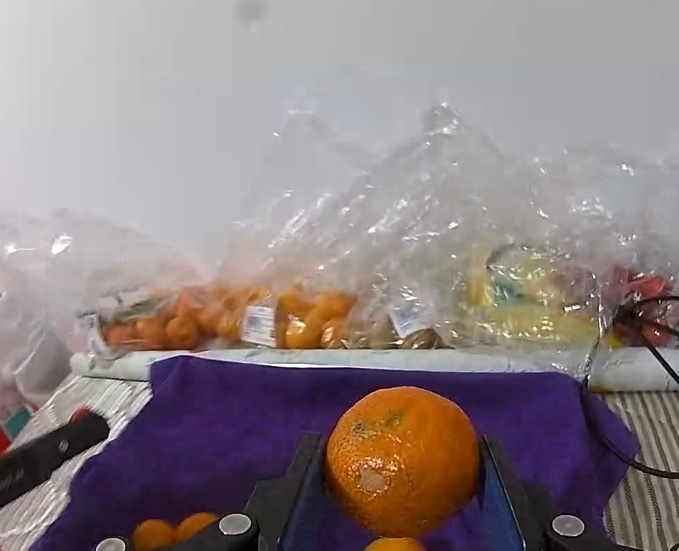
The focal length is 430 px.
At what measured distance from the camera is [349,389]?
303mm

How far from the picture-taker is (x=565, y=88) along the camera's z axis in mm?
342

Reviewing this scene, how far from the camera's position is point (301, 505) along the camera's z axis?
8.1 cm

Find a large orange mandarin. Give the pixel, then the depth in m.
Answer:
(402, 460), 0.092 m

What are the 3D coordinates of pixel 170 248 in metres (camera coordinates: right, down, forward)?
(-0.199, -0.036, 0.473)

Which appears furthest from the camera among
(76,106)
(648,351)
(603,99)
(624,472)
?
(76,106)

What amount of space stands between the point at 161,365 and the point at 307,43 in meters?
0.347

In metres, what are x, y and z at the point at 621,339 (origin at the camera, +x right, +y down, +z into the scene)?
(0.206, 0.042, 0.260)

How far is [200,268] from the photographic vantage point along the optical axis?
51.8 centimetres

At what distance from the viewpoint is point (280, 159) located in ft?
1.252

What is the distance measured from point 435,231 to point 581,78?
21.6 centimetres

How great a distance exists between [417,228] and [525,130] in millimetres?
150

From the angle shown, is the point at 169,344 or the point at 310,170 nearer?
the point at 310,170

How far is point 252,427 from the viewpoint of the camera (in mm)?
312

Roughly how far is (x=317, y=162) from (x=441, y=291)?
0.162 meters

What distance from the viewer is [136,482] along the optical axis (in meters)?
0.258

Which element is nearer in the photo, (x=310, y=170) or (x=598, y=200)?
(x=598, y=200)

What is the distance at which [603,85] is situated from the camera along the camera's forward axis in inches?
12.90
